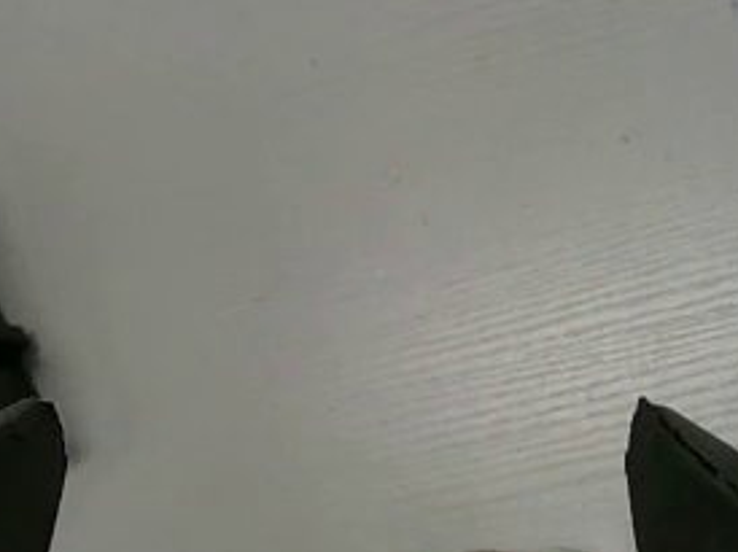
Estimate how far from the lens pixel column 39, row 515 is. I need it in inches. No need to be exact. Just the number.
5
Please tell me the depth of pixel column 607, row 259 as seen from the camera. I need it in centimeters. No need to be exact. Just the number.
38
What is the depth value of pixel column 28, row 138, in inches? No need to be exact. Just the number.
20
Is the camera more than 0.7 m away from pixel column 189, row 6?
no
